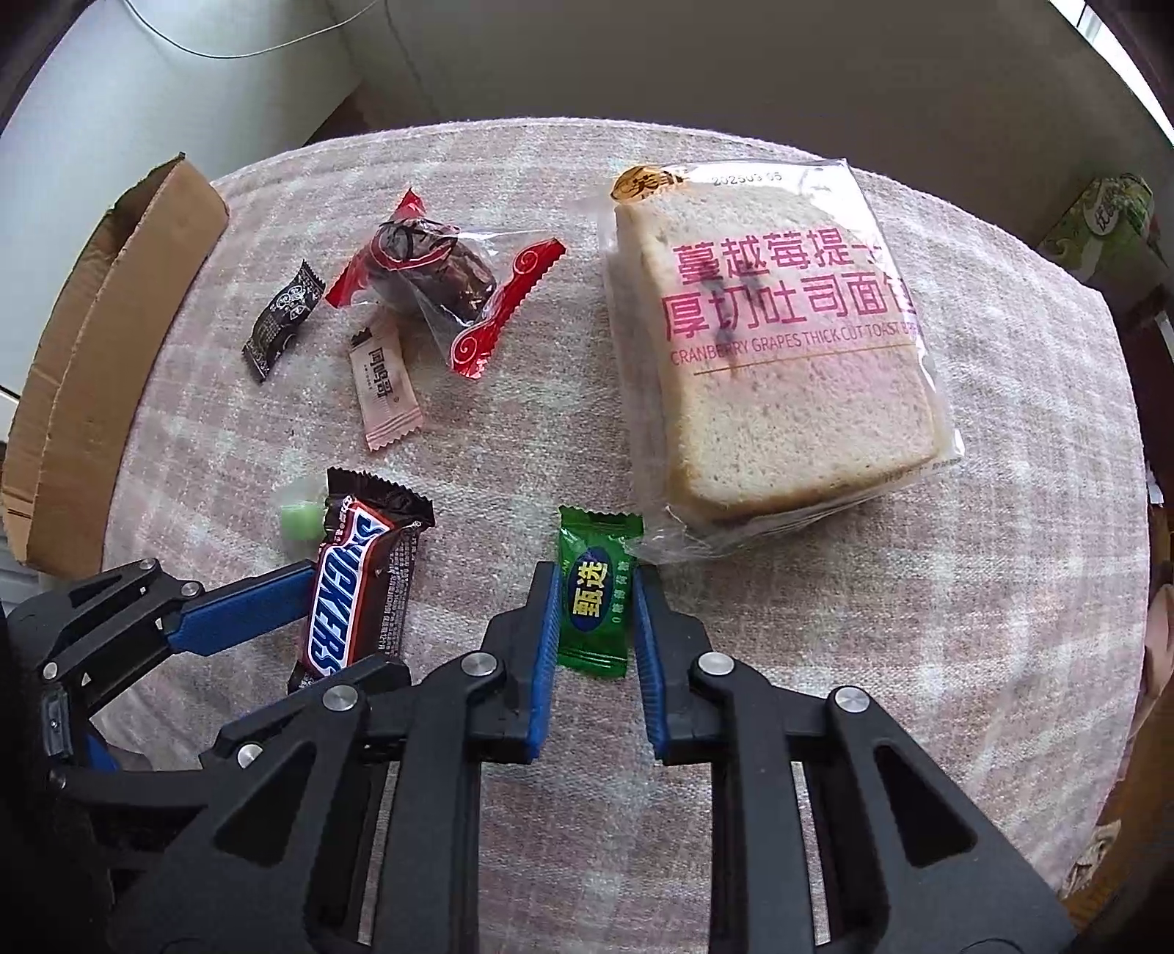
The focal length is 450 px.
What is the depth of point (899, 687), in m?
0.11
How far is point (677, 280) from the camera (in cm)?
11.1
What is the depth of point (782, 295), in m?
0.10
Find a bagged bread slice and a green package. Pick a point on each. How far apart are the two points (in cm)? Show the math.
Bagged bread slice: at (800, 409), depth ~ 10.1 cm
Green package: at (593, 558), depth ~ 12.1 cm
Gap in the image plane ~ 6.4 cm
Depth gap = 12.1 - 10.1 = 2.0 cm
Total distance = sqrt(gap in the image plane**2 + depth gap**2) = sqrt(6.4**2 + 2.0**2) = 6.7 cm
